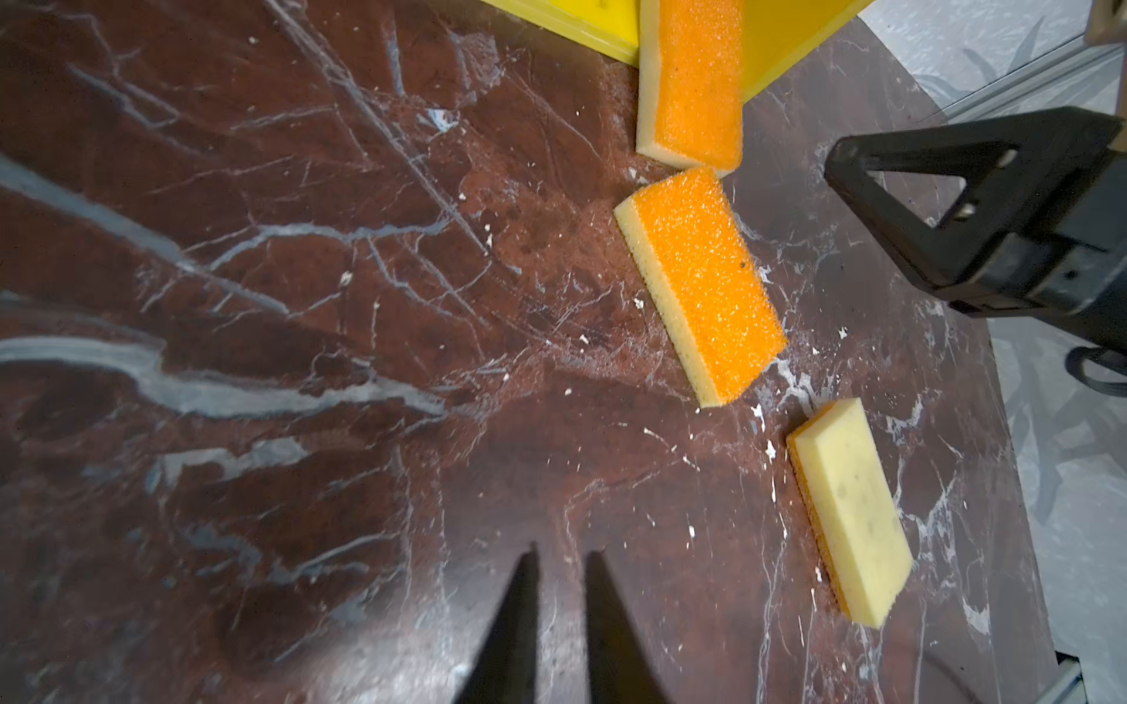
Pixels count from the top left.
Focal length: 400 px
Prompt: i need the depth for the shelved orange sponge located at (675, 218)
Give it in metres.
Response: 0.212 m

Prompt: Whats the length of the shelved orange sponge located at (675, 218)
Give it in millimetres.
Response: 113 mm

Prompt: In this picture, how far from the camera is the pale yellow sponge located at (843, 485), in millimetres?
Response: 245 mm

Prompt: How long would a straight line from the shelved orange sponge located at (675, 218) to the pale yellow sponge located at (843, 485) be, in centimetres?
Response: 18.7 cm

